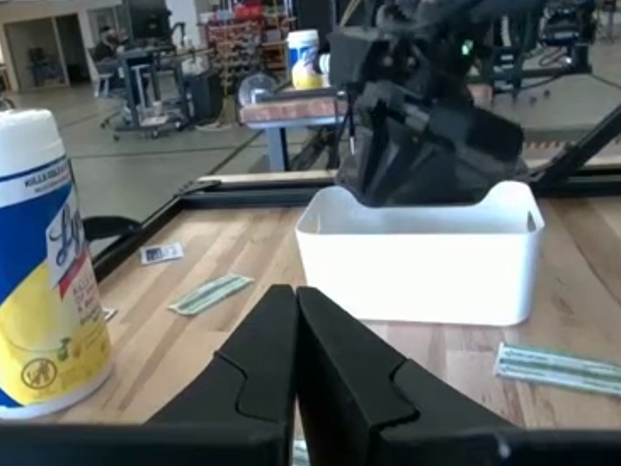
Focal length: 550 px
point 387,293 distance from lens (m):
0.450
far object point 620,388 vs point 186,19:
point 186,19
point 56,16 depth from viewpoint (m):
4.713
range to point 504,244 (m):
0.415
less depth (point 94,62 vs point 150,383):
point 150,383
